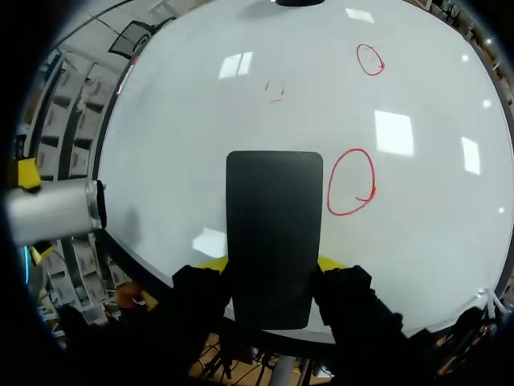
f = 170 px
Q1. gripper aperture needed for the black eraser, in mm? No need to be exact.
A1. About 48 mm.

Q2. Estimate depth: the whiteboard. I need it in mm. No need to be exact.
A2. About 158 mm.

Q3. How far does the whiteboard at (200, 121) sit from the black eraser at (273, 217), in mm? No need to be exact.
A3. About 138 mm.

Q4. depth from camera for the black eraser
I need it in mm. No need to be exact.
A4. About 82 mm.

